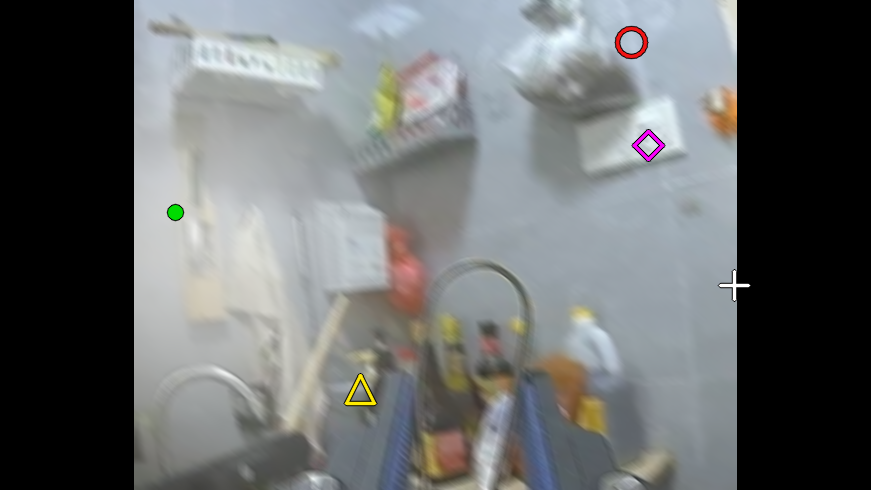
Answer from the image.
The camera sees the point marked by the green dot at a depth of 31.7 in.
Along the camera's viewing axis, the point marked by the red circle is 30.9 in out.
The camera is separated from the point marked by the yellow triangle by 37.6 in.
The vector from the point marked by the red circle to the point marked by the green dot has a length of 31.3 in.
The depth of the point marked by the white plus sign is 27.2 in.
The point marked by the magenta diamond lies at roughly 30.4 in from the camera.
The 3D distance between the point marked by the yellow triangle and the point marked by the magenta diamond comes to 25.8 in.
